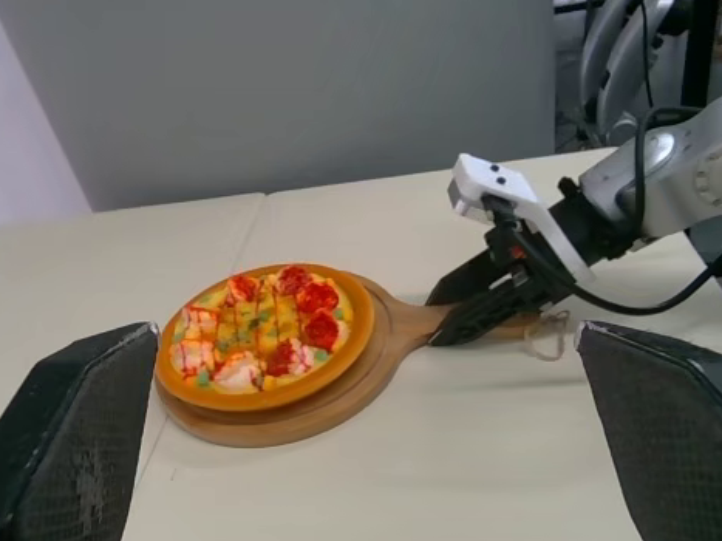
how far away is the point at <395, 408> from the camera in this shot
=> 40.8 cm
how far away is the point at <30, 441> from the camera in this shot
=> 6.1 cm
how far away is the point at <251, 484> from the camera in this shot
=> 37.5 cm
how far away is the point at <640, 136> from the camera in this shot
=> 37.4 cm
